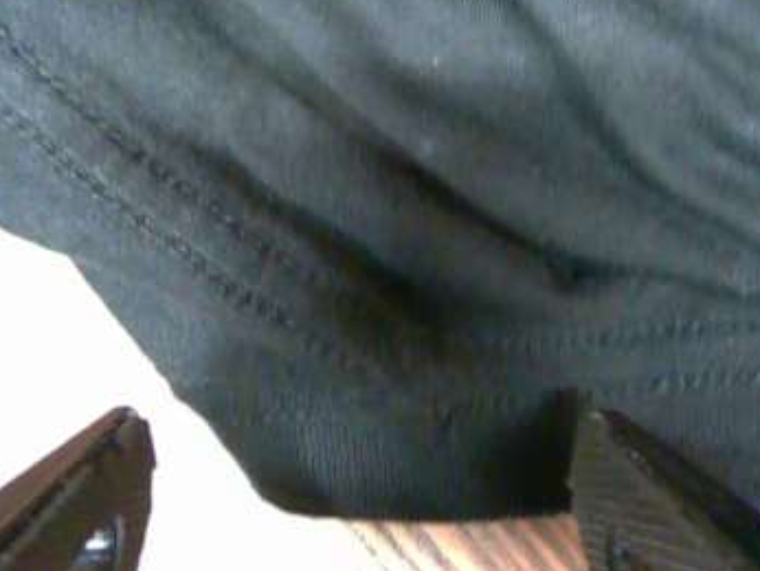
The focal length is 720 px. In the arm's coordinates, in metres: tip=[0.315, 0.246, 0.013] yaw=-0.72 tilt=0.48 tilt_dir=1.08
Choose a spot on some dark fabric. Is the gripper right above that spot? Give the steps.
Dark fabric: at (510, 104)
Going straight down, the gripper lands at: (370, 416)
Error right in the image ≈ 0.021 m
Error up in the image ≈ 0.048 m
Image right, in the arm's axes = (cos(yaw), sin(yaw)) = (cos(-0.72), sin(-0.72)) = (0.752, -0.659)
Image up, in the arm's axes = (-sin(yaw), cos(yaw)) = (0.659, 0.752)
Move = error right × image right + error up × image up = 0.021 × (0.752, -0.659) + 0.048 × (0.659, 0.752) = (0.047, 0.022) m
Target = tip + move = (0.315, 0.246) + (0.047, 0.022) = (0.362, 0.268) m
Length of the move = √(0.047² + 0.022²) = 0.052 m
Lined up (within 0.02 m)? 0.052 ≥ 0.02, so no
